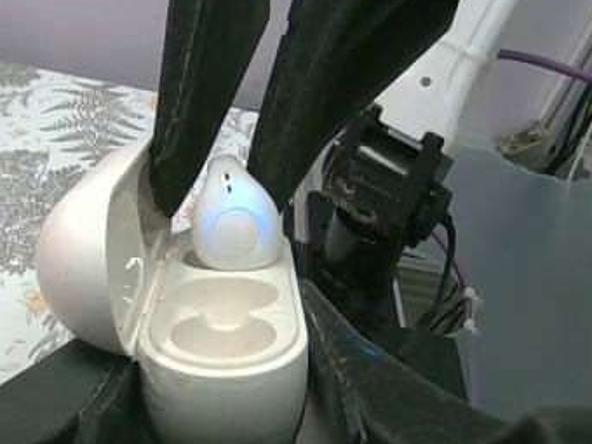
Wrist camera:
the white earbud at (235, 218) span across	0.6in
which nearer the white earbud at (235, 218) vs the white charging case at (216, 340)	the white charging case
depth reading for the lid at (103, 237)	3.6in
